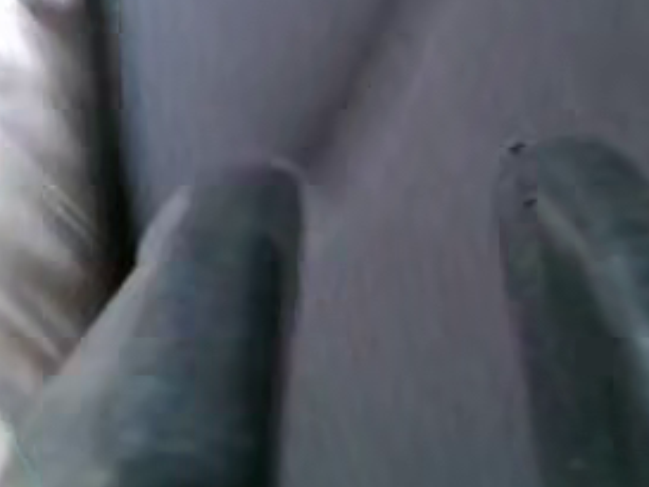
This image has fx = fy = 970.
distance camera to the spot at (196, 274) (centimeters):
6.9
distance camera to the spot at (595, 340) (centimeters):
6.9
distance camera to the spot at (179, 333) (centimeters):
6.5
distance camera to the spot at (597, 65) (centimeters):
16.2
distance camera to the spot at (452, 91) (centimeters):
20.1
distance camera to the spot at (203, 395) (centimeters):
6.3
